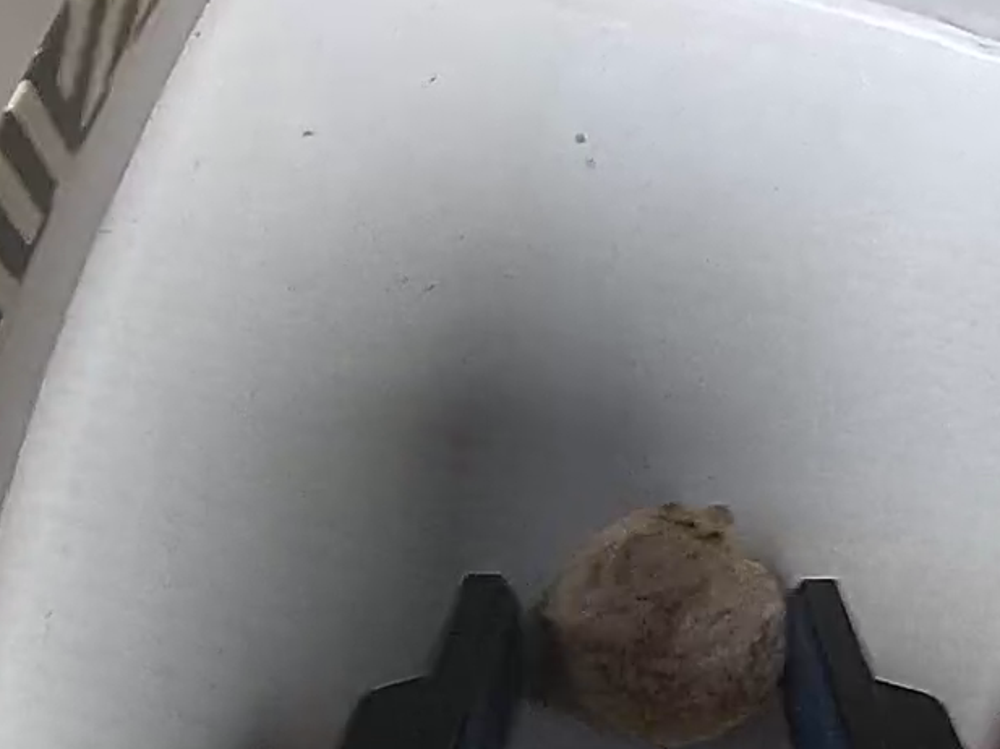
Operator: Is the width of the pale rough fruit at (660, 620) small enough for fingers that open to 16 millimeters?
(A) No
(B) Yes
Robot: A
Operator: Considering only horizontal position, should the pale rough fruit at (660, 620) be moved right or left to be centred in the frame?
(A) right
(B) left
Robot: B
